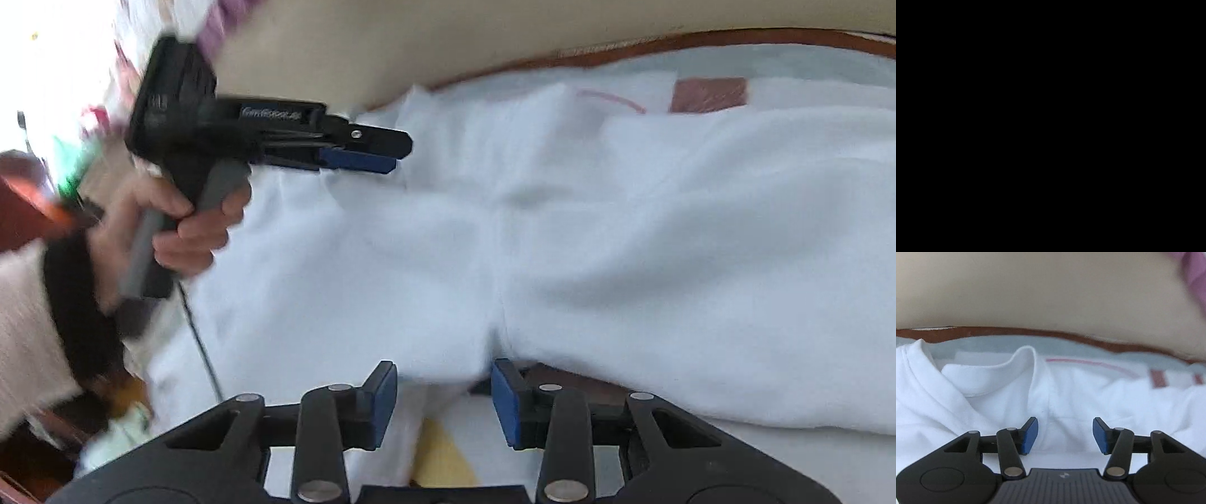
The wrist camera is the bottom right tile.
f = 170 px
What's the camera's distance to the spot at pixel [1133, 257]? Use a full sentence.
Looking through the camera, the spot at pixel [1133, 257] is about 15.0 cm away.
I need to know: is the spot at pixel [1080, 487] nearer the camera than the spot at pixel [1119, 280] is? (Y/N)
Y
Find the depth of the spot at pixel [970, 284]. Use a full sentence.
Seen from the camera, the spot at pixel [970, 284] lies at a depth of 16.0 cm.
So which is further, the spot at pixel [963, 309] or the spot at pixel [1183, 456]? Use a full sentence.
Seen from the camera, of the spot at pixel [963, 309] and the spot at pixel [1183, 456] the further one is the spot at pixel [963, 309].
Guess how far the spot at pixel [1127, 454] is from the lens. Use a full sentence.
Along the camera's viewing axis, the spot at pixel [1127, 454] is 7.1 cm out.
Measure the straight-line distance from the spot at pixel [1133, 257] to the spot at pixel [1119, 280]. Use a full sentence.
The segment joining the spot at pixel [1133, 257] and the spot at pixel [1119, 280] has a length of 3.7 cm.
